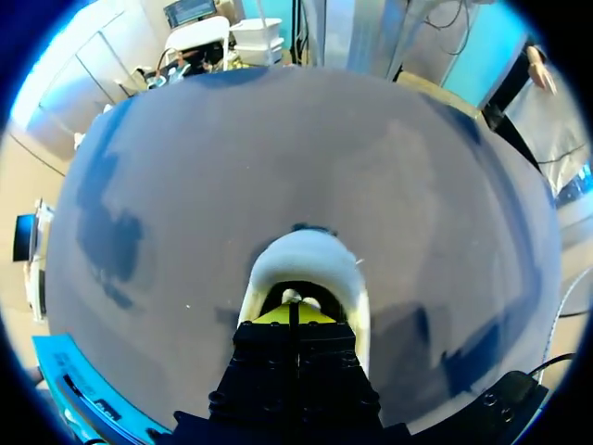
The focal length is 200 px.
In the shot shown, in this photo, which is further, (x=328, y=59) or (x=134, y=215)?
(x=328, y=59)

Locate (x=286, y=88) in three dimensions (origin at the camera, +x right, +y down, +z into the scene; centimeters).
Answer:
(-1.3, -21.2, 24.7)

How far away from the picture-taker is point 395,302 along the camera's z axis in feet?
0.549

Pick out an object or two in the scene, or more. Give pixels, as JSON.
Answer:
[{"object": "shoe", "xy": [306, 255]}]

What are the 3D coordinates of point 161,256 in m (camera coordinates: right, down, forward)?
(-0.157, 0.035, 0.191)

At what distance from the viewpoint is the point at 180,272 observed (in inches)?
7.29

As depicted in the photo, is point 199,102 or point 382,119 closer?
point 382,119

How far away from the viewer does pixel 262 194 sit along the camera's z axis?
0.202 m

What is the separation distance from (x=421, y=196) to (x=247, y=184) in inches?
7.86

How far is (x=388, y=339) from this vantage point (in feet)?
0.517

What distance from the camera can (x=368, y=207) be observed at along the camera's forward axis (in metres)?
0.193

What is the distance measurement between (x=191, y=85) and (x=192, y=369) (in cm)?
46.7

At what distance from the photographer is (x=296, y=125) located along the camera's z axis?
0.736 ft

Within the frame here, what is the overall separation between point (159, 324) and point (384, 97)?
446 mm

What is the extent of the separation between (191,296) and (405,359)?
0.239 meters

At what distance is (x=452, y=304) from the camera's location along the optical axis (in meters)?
0.159

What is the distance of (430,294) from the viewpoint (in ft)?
0.544

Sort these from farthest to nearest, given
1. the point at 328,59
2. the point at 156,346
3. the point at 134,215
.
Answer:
the point at 328,59, the point at 134,215, the point at 156,346
